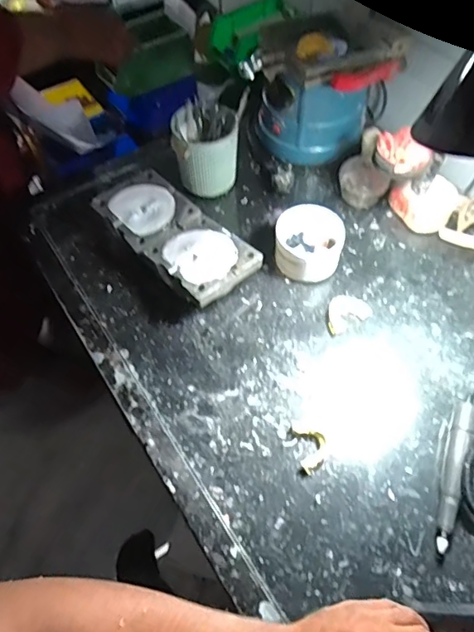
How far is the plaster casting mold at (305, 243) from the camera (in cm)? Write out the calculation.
Edge pixels: (309, 204), (309, 283)
True size: about 11.4 cm
Apparent size = 283 - 204 = 79 px
Focal length: about 500 px
Distance = focal length * true size / apparent size = 500 * 11.4 / 79 = 72.2 cm
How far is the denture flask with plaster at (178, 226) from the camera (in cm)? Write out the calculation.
Edge pixels: (109, 189), (236, 287)
True size: about 23.4 cm
Apparent size = sqrt((236 - 109)^2 + (287 - 189)^2) = 160 px
Distance = focal length * true size / apparent size = 500 * 23.4 / 160 = 73.1 cm
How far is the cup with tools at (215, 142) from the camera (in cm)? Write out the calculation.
Edge pixels: (249, 87), (191, 194)
True size: about 18.6 cm
Apparent size = sqrt((249 - 191)^2 + (194 - 87)^2) = 122 px
Distance = focal length * true size / apparent size = 500 * 18.6 / 122 = 76.2 cm
